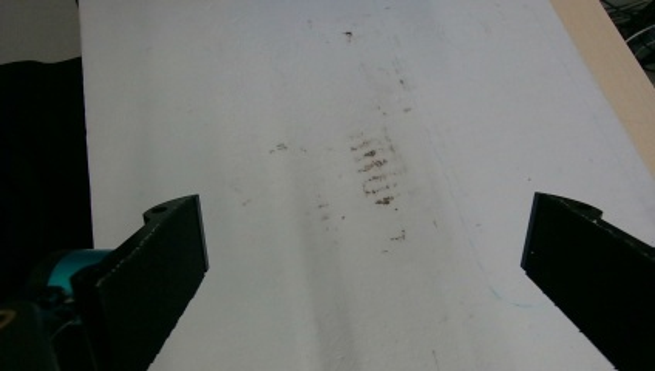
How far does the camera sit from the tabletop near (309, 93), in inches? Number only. 12.7
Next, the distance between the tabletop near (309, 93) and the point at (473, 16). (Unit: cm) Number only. 20.8
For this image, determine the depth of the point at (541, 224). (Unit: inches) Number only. 3.5
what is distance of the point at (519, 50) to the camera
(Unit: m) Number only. 0.358
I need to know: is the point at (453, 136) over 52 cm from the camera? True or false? False
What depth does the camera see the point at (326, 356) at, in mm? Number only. 256
